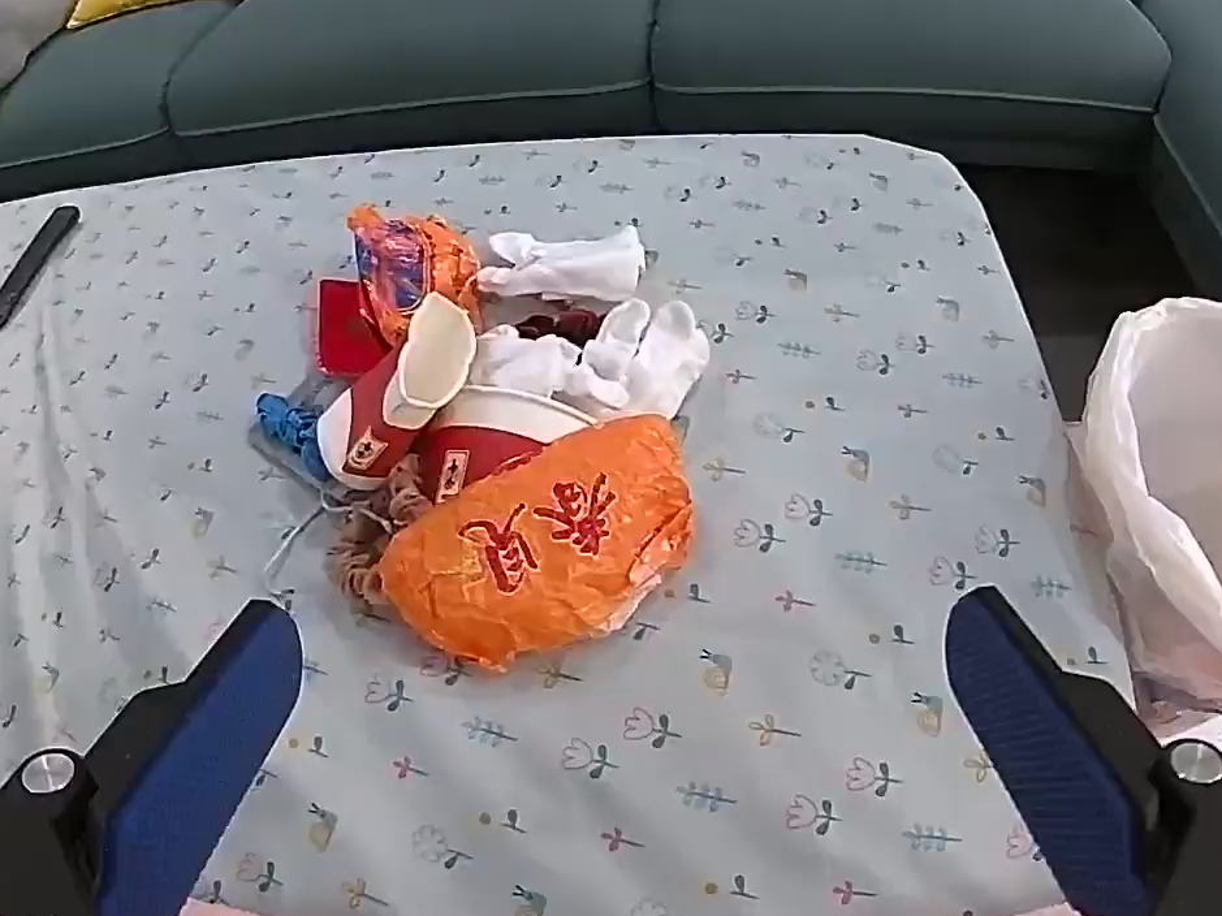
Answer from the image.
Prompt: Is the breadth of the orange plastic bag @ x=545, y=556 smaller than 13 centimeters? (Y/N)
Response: Y

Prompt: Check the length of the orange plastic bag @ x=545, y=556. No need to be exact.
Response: 14 centimeters

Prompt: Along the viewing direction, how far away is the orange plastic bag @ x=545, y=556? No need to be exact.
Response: 34 centimeters

